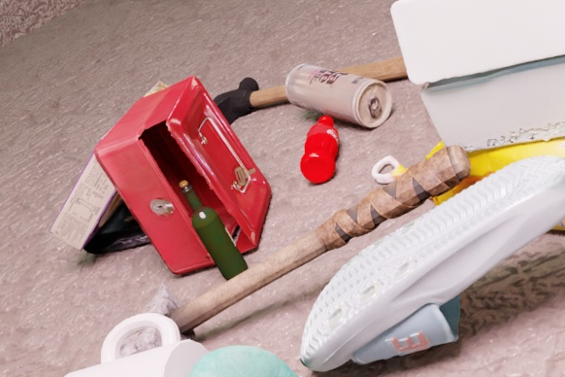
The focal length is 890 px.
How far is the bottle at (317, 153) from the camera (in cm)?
96.5
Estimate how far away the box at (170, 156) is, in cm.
87.3
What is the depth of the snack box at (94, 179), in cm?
96.0
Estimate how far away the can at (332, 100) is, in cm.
102.7
